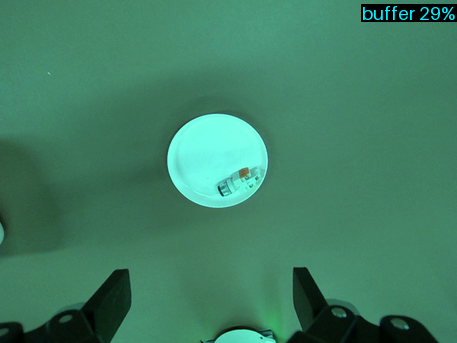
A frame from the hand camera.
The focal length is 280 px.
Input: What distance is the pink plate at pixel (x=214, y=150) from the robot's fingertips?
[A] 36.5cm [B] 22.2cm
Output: A
